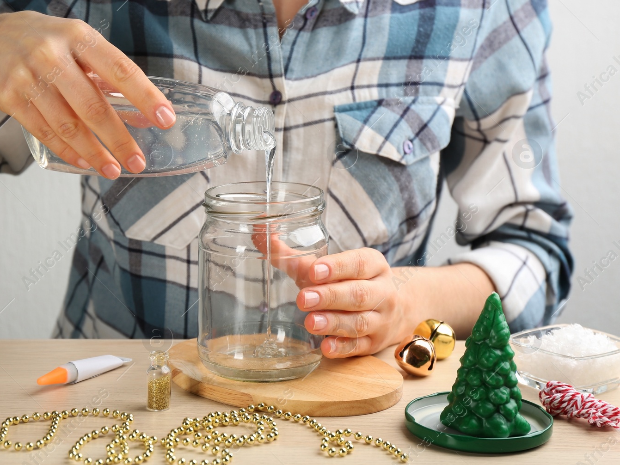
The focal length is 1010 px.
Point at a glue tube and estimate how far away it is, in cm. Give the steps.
Pixel: (82, 370)
Edges: (37, 382), (130, 358)
Size in the image = √((130 − 37)² + (382 − 358)²) = 96 px
Real size ≈ 6.4 cm
Distance from the camera = focal length × real size ÷ size in the image = 1010 × 6.4 ÷ 96 = 67.3 cm
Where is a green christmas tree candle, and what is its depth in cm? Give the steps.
Pixel: (486, 382)
Edges: (483, 436), (492, 293)
Size in the image = √((492 − 483)² + (436 − 293)²) = 143 px
Real size ≈ 8.4 cm
Distance from the camera = focal length × real size ÷ size in the image = 1010 × 8.4 ÷ 143 = 59.3 cm
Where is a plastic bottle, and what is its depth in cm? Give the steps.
Pixel: (188, 134)
Edges: (30, 147), (272, 120)
Size in the image = √((272 − 30)² + (147 − 120)²) = 244 px
Real size ≈ 16.7 cm
Distance from the camera = focal length × real size ÷ size in the image = 1010 × 16.7 ÷ 244 = 69.1 cm
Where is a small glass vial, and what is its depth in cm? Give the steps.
Pixel: (158, 382)
Edges: (158, 410), (159, 351)
Size in the image = √((159 − 158)² + (410 − 351)²) = 59 px
Real size ≈ 3.7 cm
Distance from the camera = focal length × real size ÷ size in the image = 1010 × 3.7 ÷ 59 = 63.3 cm
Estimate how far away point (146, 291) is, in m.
0.882
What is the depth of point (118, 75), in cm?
59.3
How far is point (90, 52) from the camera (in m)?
0.599
